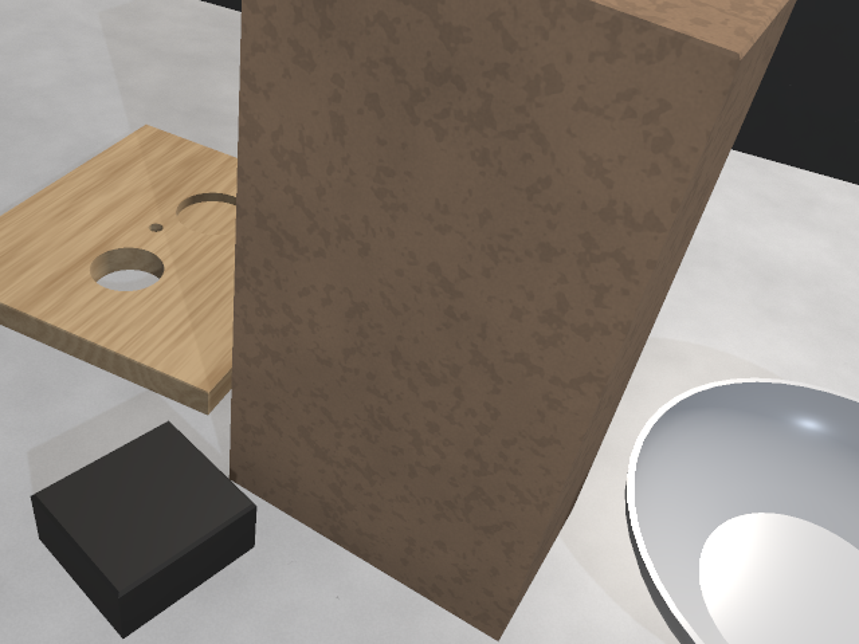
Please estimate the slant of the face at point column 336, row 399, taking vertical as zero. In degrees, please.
0
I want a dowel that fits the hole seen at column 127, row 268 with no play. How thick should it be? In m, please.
0.030
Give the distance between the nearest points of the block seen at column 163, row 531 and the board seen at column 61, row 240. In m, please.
0.026
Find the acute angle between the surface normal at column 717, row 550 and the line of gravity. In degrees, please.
0
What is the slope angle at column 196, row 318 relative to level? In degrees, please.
0
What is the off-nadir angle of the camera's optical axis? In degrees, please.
50
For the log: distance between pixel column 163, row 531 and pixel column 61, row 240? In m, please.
0.168
